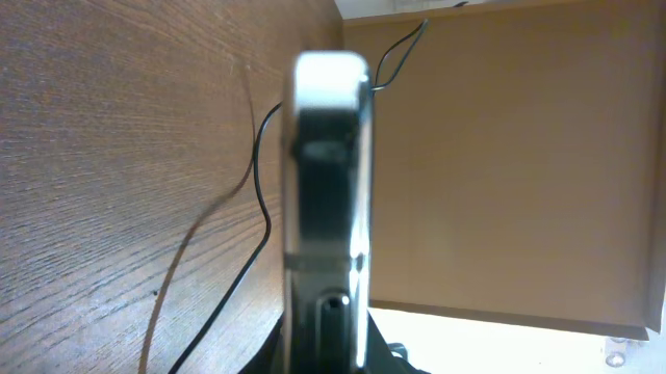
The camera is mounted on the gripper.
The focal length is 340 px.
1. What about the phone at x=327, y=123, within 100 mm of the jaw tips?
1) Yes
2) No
1)
